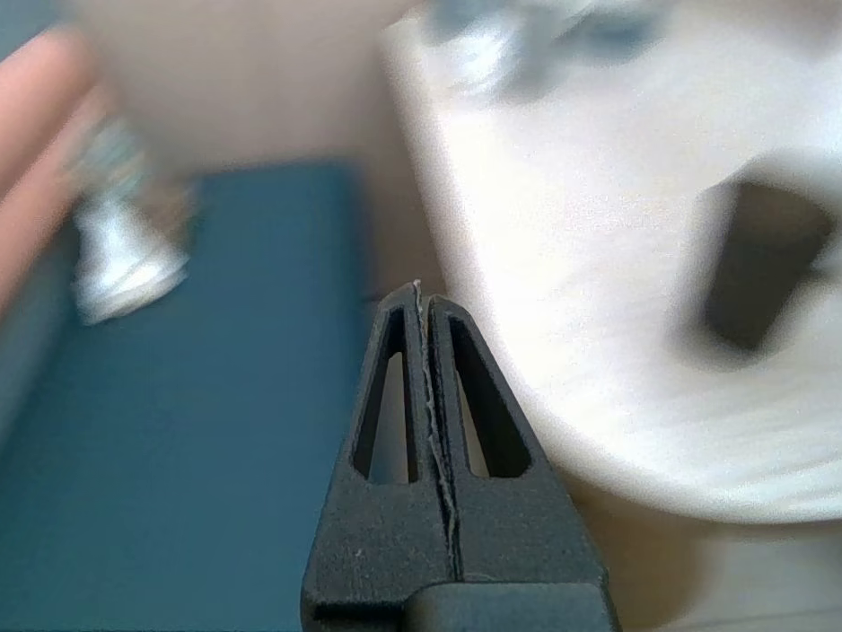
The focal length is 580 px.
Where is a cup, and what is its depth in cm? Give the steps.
Pixel: (765, 264)
Endpoints: (736, 351), (791, 187)
Span in pixels = √((791 - 736)² + (351 - 187)²) = 173 px
True span ≈ 11.1 cm
Distance = focal length · true span / span in pixels = 580 · 11.1 / 173 = 37.2 cm
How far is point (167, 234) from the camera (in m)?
1.103
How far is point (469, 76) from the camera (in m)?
0.836
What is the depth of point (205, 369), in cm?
90.7
